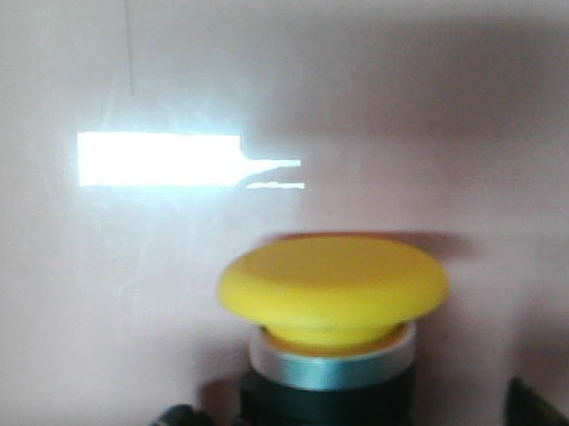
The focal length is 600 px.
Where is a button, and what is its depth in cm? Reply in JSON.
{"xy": [331, 297], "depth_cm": 9.1}
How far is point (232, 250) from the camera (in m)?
0.13
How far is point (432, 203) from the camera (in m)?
0.12
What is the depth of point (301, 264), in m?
0.10
